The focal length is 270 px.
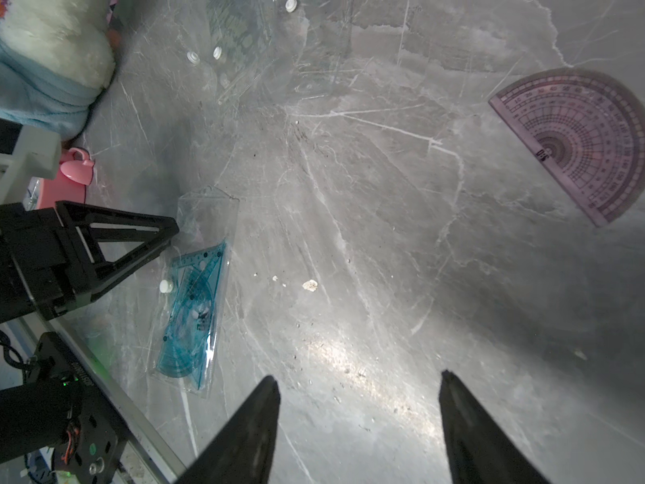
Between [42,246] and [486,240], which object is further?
[42,246]

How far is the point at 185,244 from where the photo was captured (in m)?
0.301

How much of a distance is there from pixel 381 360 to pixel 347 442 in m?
0.060

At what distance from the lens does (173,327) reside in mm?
293

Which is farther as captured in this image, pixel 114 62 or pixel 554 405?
pixel 114 62

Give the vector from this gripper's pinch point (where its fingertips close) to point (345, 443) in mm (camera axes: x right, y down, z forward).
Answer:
(6, 85, 99)

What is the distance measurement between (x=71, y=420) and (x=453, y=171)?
443 mm

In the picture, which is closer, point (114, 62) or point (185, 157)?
point (185, 157)

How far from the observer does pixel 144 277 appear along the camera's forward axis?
326 millimetres

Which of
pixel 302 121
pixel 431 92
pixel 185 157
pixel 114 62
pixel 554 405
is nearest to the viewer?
pixel 554 405

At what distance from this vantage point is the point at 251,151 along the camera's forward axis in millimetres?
271

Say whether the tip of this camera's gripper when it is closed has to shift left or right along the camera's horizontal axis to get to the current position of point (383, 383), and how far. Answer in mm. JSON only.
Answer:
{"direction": "right", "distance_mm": 32}

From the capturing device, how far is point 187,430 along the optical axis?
26.8cm

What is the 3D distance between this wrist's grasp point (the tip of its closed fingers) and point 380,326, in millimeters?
101

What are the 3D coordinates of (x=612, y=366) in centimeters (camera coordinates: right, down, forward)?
(15.4, 6.2, 12.8)

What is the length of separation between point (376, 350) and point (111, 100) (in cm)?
47.6

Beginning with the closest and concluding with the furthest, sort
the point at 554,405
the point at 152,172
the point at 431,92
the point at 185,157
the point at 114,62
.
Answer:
the point at 554,405 < the point at 431,92 < the point at 185,157 < the point at 152,172 < the point at 114,62

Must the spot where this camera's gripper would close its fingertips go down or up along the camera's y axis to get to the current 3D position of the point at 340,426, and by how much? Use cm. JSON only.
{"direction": "down", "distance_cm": 7.5}

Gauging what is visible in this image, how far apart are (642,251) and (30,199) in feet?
1.978

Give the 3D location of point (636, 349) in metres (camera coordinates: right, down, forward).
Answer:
(0.164, 0.053, 0.124)

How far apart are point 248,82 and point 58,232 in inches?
7.76

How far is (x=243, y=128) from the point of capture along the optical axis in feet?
0.917

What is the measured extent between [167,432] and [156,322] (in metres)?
0.098

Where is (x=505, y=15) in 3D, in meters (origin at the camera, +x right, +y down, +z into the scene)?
(0.127, -0.147, 0.171)

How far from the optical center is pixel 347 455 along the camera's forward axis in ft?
0.631

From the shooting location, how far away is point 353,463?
7.48 inches

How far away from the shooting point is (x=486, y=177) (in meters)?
0.167
